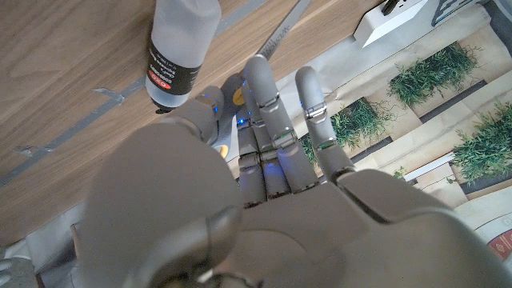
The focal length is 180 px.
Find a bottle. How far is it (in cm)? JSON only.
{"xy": [187, 18], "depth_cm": 16.9}
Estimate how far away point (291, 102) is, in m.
0.51
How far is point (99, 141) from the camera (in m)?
0.36
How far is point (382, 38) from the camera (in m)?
0.49
